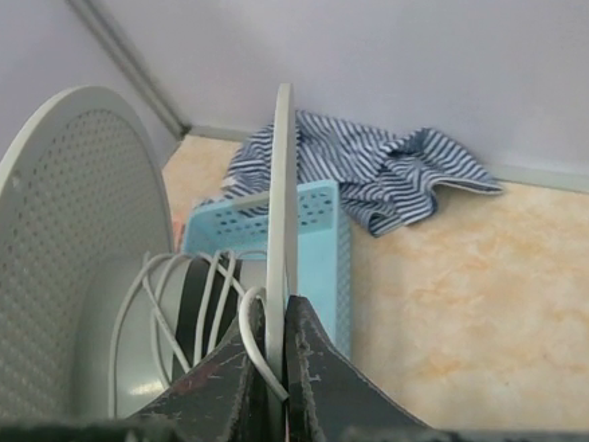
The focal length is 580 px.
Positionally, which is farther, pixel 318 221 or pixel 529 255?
pixel 318 221

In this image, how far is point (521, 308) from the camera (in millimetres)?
611

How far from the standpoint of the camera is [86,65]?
90.5 centimetres

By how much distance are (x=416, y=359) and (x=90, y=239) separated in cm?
50.4

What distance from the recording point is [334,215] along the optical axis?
67.5 cm

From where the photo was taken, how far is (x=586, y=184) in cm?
67.3

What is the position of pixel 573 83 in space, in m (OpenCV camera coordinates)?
(0.291, -0.143, 0.602)

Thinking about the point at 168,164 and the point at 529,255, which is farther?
the point at 168,164

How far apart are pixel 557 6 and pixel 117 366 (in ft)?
1.75

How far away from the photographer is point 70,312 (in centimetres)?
16.7

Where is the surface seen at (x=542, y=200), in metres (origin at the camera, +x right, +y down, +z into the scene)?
(0.291, -0.023, 0.675)

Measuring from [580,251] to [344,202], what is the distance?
290mm

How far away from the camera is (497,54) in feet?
2.02

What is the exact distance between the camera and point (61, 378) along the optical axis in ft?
0.52

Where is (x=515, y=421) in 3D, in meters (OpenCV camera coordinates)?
(0.212, 0.191, 0.549)

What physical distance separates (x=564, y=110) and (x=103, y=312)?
0.60 meters

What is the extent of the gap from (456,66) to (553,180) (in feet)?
0.60

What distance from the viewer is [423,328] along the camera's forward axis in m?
0.64

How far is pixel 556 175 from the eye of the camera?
2.286 feet

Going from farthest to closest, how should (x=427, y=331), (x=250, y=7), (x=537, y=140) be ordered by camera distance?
(x=250, y=7) → (x=537, y=140) → (x=427, y=331)

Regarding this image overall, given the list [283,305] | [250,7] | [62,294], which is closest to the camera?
[283,305]

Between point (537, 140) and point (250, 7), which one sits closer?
point (537, 140)

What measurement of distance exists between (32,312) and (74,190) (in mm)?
41
